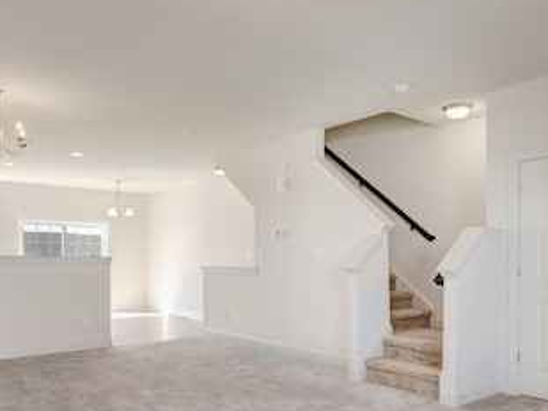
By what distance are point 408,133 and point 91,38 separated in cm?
408

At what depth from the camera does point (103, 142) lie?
6.69 metres

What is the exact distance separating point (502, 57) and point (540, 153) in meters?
0.88

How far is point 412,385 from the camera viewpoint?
4.19 meters

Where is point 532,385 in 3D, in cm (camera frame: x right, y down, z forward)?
(215, 150, 399)

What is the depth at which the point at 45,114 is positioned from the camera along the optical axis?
5450 mm

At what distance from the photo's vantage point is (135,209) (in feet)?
37.6

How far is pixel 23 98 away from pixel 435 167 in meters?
4.48

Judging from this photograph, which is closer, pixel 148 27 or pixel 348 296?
pixel 148 27

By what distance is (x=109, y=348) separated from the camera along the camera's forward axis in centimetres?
646

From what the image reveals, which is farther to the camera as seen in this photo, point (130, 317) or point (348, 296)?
point (130, 317)

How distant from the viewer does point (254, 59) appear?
13.0 feet

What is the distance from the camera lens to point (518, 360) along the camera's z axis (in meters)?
4.10

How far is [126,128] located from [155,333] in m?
3.39

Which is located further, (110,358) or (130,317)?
(130,317)

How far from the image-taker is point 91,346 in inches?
253

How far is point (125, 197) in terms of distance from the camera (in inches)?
448

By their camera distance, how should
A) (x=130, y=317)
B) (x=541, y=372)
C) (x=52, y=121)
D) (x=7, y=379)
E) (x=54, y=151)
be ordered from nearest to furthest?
(x=541, y=372), (x=7, y=379), (x=52, y=121), (x=54, y=151), (x=130, y=317)

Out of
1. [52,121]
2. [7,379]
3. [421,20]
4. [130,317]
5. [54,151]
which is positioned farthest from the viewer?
[130,317]

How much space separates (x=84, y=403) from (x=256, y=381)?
5.00 ft

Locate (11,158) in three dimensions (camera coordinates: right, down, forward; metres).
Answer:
(-3.86, -0.64, 7.66)

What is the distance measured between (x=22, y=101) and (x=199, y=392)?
3.22 m

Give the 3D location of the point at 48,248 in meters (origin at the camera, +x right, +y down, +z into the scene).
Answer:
(-4.60, 0.94, 10.39)
